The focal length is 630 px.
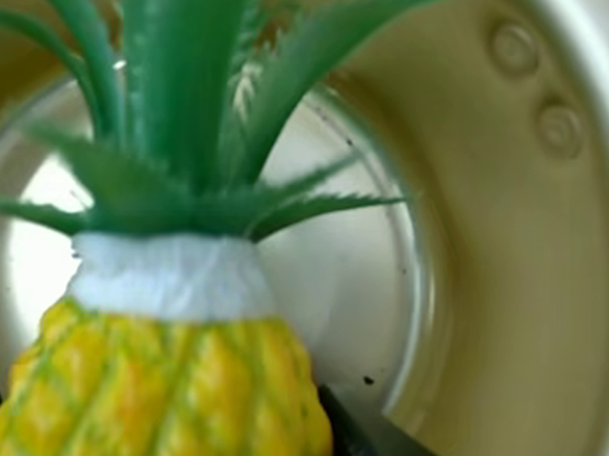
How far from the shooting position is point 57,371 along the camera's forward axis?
83 millimetres

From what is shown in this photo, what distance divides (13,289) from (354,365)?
8.6 cm

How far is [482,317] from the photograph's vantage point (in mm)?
136

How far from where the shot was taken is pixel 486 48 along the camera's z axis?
110mm

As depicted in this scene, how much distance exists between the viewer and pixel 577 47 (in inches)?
3.67

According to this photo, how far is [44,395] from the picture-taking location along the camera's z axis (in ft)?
0.268

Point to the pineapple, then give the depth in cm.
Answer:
(155, 413), 8.0 cm

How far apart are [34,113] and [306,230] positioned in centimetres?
7.3

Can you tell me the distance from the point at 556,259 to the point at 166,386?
70mm

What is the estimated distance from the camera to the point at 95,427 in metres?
0.078

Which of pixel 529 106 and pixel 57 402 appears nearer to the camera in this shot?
pixel 57 402

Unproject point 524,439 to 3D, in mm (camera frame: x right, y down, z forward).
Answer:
(37, 36, 110)

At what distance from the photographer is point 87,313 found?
3.52 inches

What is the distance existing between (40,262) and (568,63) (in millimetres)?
121

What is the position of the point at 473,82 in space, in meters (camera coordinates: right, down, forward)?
(0.030, -0.027, 0.119)

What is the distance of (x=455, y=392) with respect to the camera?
0.141 meters

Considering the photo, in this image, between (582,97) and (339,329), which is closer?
(582,97)
